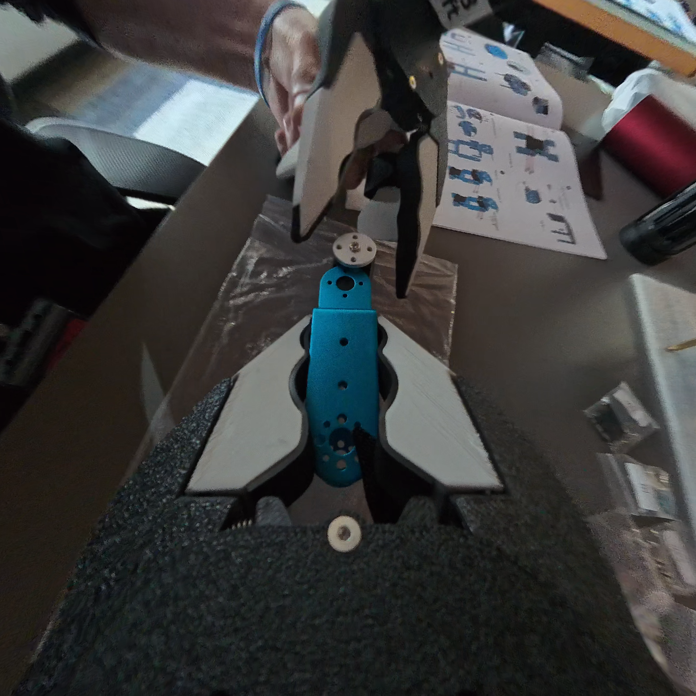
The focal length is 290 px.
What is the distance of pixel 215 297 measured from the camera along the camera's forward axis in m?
0.21

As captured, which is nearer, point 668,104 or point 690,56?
point 668,104

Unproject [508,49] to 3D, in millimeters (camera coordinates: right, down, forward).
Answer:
(254, -474, 463)

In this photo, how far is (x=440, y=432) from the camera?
0.246ft

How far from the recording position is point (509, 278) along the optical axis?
274 millimetres

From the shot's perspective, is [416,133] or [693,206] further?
[693,206]

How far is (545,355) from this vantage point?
0.813ft

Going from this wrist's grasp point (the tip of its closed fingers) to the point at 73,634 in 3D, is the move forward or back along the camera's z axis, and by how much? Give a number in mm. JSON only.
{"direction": "back", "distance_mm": 109}

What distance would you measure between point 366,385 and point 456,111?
16.01 inches

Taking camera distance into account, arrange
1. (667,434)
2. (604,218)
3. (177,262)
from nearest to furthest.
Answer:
(177,262), (667,434), (604,218)

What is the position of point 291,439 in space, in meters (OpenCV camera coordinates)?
(-0.014, 0.023, 0.073)

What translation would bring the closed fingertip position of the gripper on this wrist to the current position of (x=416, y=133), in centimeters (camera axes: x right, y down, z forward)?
(4.5, -12.1, 3.4)

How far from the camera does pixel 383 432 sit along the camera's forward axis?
7.5 centimetres

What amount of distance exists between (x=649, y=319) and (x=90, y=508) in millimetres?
461

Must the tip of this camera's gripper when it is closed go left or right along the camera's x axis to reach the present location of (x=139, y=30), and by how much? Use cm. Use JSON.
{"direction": "left", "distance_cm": 16.6}

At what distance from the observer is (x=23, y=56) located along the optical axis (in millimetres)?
1098

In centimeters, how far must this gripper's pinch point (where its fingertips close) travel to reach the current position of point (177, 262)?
14.2

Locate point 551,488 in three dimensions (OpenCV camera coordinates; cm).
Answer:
(4.4, 3.0, 6.3)

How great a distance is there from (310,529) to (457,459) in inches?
1.45

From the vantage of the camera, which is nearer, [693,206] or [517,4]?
[693,206]

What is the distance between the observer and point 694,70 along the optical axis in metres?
0.69

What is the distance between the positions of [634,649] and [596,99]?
2.294 feet

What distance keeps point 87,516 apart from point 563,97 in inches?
28.03

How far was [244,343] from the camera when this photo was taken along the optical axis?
0.20m

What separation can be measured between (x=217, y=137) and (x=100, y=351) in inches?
59.76

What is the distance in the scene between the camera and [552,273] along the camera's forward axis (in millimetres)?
289

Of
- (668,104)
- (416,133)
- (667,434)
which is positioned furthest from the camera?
(668,104)
